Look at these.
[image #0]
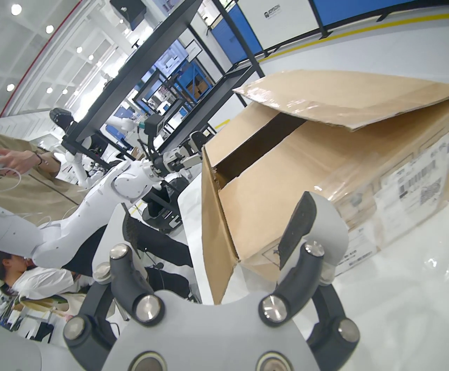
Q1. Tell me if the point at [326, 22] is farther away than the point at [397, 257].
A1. yes

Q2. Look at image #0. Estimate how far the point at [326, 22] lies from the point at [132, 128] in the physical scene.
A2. About 273.9 cm.

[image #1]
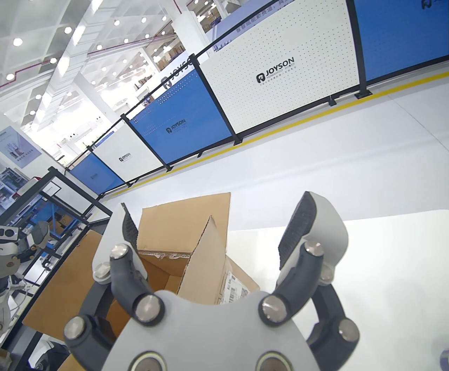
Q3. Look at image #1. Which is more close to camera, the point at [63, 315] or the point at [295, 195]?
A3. The point at [63, 315] is in front.

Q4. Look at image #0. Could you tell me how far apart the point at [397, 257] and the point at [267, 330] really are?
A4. About 25.6 cm.

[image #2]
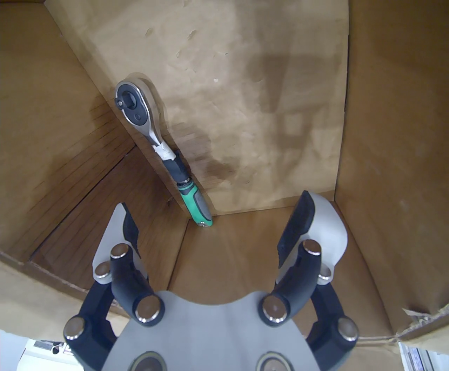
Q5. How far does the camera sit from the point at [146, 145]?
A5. Maybe 20.6 cm.

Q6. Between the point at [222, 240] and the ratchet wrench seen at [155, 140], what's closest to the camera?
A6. the ratchet wrench seen at [155, 140]

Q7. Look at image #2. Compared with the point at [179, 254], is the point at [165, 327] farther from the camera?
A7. no

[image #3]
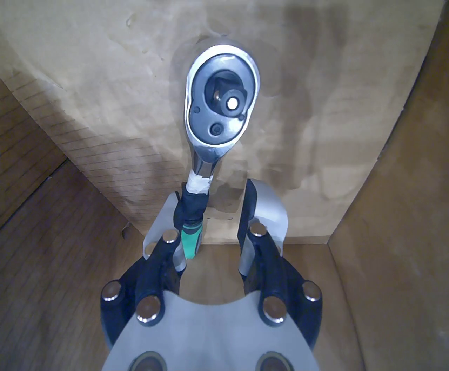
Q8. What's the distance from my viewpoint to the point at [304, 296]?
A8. Estimated at 6.4 cm.

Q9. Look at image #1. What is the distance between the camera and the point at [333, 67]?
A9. Roughly 161.6 cm.

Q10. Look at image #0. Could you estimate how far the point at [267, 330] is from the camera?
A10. I'd say 5.6 cm.

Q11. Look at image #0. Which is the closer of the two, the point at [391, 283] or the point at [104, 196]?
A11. The nearer one is the point at [391, 283].

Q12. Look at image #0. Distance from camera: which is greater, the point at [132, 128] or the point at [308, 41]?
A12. The point at [308, 41] is the more distant one.

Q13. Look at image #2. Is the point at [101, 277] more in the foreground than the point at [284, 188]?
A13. yes

